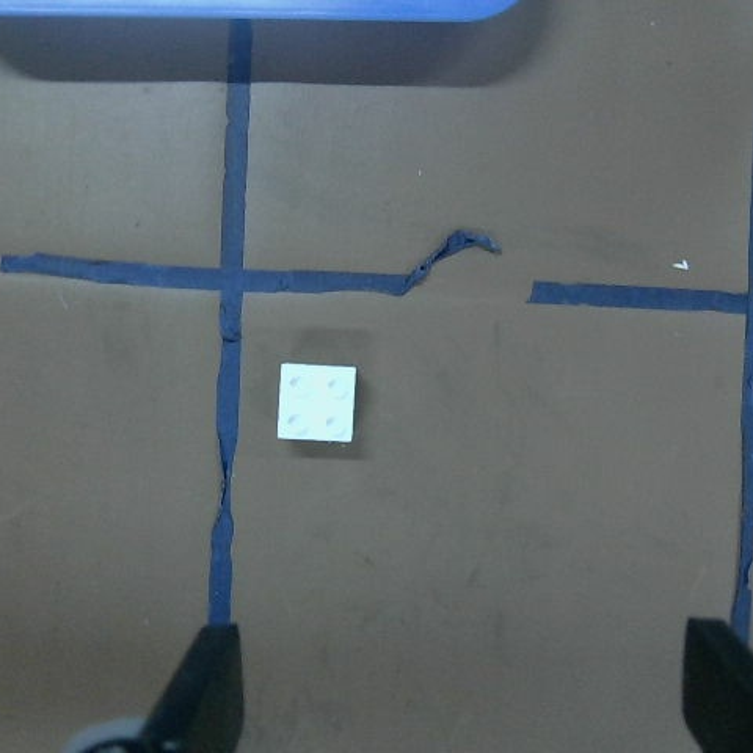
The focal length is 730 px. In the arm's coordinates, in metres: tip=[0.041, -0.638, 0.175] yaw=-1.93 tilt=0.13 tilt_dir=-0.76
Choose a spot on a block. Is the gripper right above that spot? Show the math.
Block: pixel (316, 392)
Spot straight below the gripper: (414, 507)
Error right in the picture ≈ -0.042 m
Error up in the picture ≈ 0.053 m
Picture right, in the arm's axes = (cos(yaw), sin(yaw)) = (cos(-1.93), sin(-1.93)) = (-0.352, -0.936)
Picture up, in the arm's axes = (-sin(yaw), cos(yaw)) = (0.936, -0.352)
Move = error right × picture right + error up × picture up = -0.042 × (-0.352, -0.936) + 0.053 × (0.936, -0.352) = (0.064, 0.021) m
Target = tip + move = (0.041, -0.638) + (0.064, 0.021) = (0.105, -0.617) m
Length of the move = √(0.064² + 0.021²) = 0.067 m
Lined up (within 0.02 m)? 0.067 ≥ 0.02, so no
